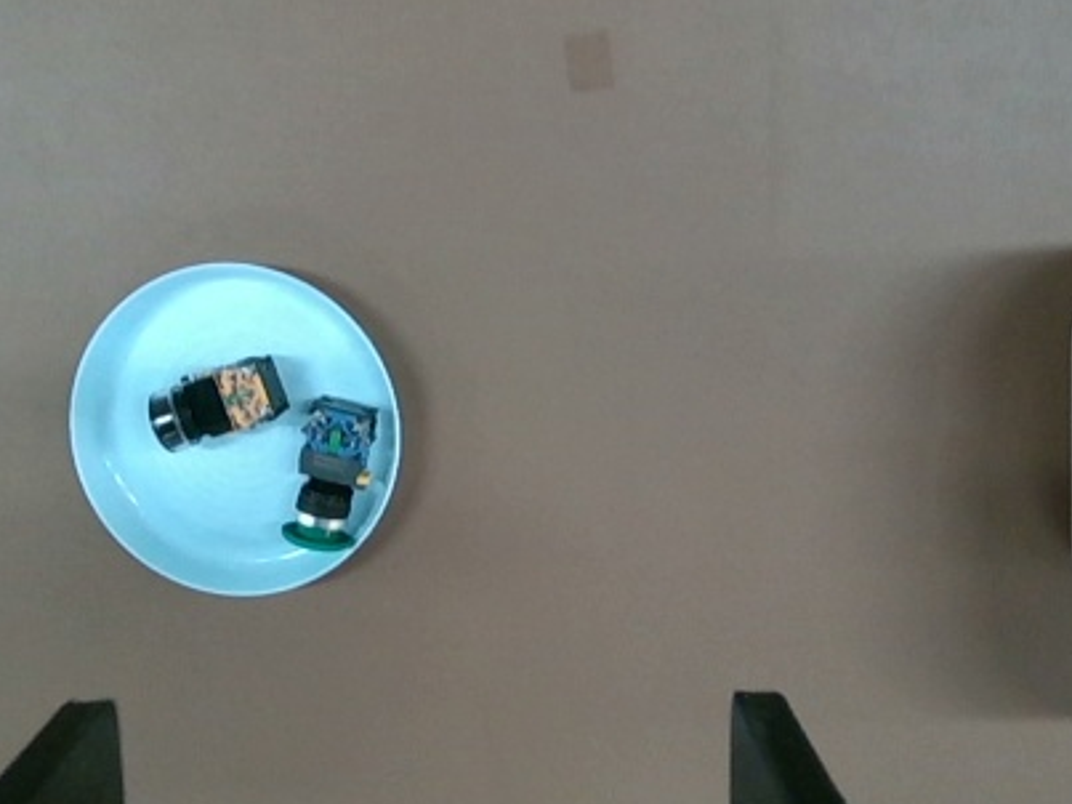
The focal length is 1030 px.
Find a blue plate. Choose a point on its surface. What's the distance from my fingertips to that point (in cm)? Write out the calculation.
Where the fingertips would meet: pixel (433, 715), depth ≈ 16.4 cm
Blue plate: pixel (198, 512), depth ≈ 58.9 cm
Ahead = object depth - fingertip depth = 58.9 - 16.4 = 42.5 cm
Right of the fingertips ≈ -16.1 cm
Down from the fingertips ≈ 4.5 cm
Straight-line distance = √(ahead² + right² + down²) = √(42.5² + (-16.1)² + 4.5²) = 45.7 cm
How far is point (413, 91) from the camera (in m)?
0.551
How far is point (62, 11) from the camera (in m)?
0.562
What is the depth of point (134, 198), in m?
0.571
